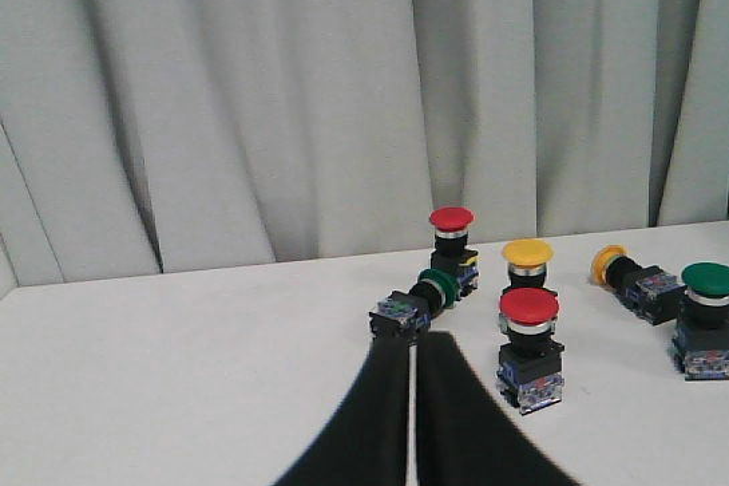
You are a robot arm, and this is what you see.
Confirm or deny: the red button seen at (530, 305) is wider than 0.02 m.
yes
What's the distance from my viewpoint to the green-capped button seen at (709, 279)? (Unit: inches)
17.0 in
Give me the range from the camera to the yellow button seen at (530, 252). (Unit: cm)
48.5 cm
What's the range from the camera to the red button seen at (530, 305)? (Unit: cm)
41.8 cm
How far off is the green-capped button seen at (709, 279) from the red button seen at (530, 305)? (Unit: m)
0.120 m
